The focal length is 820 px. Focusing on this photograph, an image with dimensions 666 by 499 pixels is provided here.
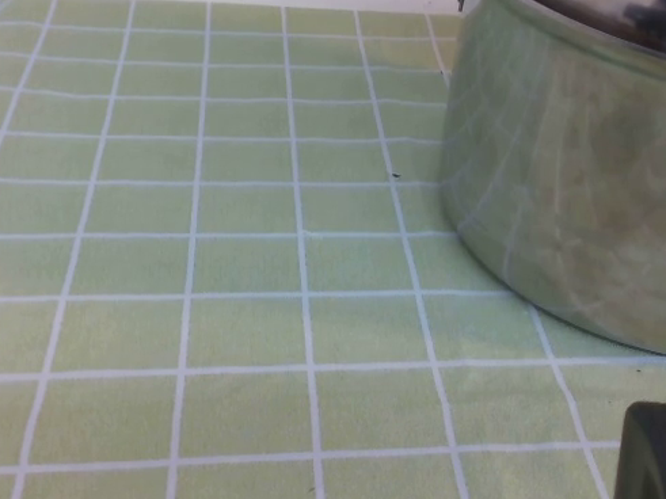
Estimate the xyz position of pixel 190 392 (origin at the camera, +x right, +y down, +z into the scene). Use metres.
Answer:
(-0.054, 0.054, 0.313)

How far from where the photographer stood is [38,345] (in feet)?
1.074

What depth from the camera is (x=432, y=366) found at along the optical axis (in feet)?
1.082

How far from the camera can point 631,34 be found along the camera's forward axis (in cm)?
26.8

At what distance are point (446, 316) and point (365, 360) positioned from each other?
4.5 centimetres

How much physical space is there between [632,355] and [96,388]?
0.709 ft

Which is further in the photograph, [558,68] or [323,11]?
[323,11]

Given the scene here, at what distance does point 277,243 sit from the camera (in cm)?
38.4

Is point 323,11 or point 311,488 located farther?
point 323,11

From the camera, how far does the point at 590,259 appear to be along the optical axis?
1.057 ft

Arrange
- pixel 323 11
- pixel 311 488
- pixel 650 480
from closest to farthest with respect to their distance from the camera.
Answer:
pixel 650 480 → pixel 311 488 → pixel 323 11

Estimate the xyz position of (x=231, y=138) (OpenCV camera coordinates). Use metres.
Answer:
(-0.055, -0.060, 0.451)

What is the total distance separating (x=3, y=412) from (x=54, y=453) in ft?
0.092

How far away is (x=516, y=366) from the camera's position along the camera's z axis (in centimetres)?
33.2

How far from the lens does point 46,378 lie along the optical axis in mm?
314

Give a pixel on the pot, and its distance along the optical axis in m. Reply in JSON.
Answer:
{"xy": [613, 204], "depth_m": 0.301}

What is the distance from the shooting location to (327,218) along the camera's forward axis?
0.401m

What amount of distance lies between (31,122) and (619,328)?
12.52 inches
